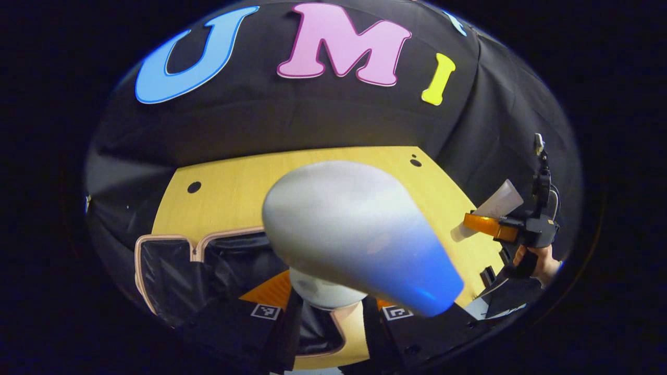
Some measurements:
camera to the spot at (216, 247) distance pls
Answer in mm. -> approx. 258 millimeters
camera to the spot at (252, 277) distance pls
Answer in mm. -> approx. 259 millimeters
camera to the spot at (211, 250) distance pls
Answer in mm. -> approx. 249 millimeters
camera to the spot at (225, 271) distance pls
Answer in mm. -> approx. 243 millimeters
In three-dimensional space, how far apart are the spot at (216, 247) and the spot at (211, 250)? Answer in mm. -> approx. 16 millimeters
